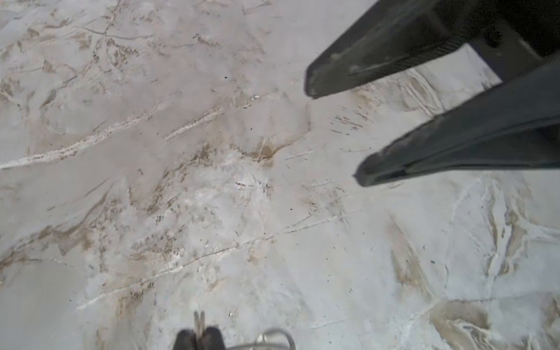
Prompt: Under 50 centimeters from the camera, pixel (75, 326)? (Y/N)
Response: Y

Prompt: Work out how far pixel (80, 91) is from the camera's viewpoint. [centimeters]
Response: 35.9 centimeters

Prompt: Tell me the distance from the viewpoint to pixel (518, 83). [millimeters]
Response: 105 millimeters

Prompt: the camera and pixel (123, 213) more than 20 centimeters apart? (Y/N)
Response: Y

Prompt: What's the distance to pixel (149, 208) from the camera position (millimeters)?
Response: 322 millimeters

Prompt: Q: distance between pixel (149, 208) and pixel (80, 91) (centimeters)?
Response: 15.1 centimeters

